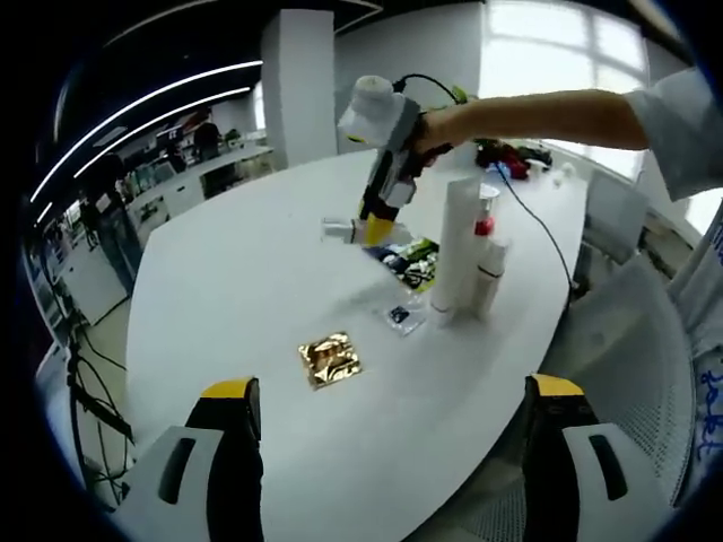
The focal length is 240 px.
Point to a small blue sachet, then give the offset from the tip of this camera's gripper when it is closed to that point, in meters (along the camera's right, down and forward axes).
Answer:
[400,316], offset (0.023, 0.000, 0.188)

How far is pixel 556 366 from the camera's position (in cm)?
24.8

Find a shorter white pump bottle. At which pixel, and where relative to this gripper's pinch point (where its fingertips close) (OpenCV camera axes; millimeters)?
[490,269], offset (121, -61, 127)

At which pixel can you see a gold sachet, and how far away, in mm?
(330, 359), 264 mm

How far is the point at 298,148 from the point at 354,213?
2389 mm

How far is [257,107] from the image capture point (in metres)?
3.691

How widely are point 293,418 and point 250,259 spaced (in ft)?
1.094

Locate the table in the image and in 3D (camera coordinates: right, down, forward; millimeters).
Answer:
(226, 294), at (-274, 27, 346)

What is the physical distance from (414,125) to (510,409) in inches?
12.55

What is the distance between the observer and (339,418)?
0.688 feet

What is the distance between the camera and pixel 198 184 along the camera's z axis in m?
1.509

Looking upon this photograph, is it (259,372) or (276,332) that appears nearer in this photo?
(259,372)

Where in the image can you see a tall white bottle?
[455,244]

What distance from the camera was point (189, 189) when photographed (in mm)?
1455

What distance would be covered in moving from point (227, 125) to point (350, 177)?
5.088m

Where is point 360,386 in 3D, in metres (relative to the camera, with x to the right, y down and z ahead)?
(-0.026, 0.117, 0.238)

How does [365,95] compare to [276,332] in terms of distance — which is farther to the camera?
[276,332]

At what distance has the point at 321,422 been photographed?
0.205 m

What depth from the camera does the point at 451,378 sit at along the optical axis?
24.3 cm

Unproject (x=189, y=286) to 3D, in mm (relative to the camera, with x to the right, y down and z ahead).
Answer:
(-393, 16, 360)

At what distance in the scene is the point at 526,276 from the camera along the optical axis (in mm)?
375

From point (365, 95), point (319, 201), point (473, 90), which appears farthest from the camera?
point (473, 90)
